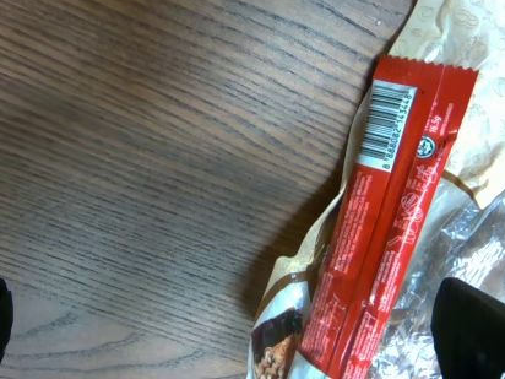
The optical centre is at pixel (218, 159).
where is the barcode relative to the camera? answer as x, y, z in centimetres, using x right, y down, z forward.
(6.5, -2.4, 14.9)
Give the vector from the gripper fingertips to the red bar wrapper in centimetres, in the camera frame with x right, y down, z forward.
(7.5, -5.8, 4.8)
